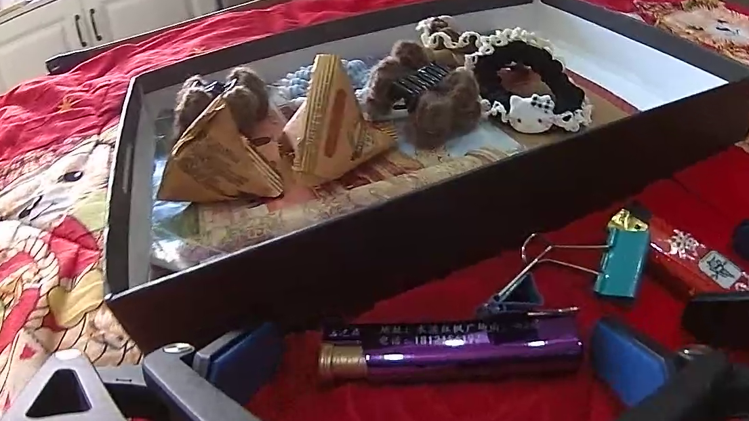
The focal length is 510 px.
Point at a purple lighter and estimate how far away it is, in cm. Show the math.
Position in the image: (505, 342)
Edge pixels: (319, 358), (580, 339)
Apparent span = √((580 − 319)² + (358 − 339)²) = 262 px
Real span ≈ 8.0 cm
Distance = focal length × real span / apparent span = 510 × 8.0 / 262 = 15.6 cm
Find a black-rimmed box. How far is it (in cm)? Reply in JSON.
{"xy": [682, 101], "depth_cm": 20.4}
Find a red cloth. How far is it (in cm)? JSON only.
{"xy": [542, 416], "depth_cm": 13.6}
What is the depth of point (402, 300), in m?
0.176
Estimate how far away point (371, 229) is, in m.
0.158
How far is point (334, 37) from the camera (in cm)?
33.3
